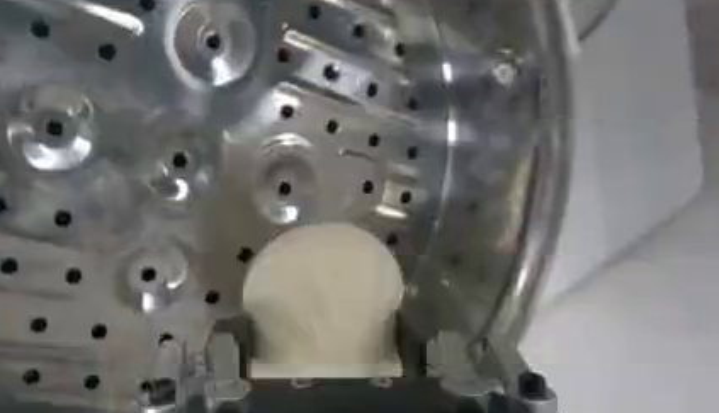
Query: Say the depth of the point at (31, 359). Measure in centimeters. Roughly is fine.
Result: Roughly 22 centimeters.
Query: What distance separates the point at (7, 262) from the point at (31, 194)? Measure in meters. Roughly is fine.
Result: That's roughly 0.03 meters.
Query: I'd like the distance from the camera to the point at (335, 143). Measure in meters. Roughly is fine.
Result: Roughly 0.26 meters from the viewpoint.
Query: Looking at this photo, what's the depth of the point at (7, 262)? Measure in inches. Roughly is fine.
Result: The camera is 8 inches from the point at (7, 262).
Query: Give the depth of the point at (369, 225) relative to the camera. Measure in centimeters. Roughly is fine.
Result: Looks like 28 centimeters.
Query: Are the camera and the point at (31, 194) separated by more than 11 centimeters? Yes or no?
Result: Yes.
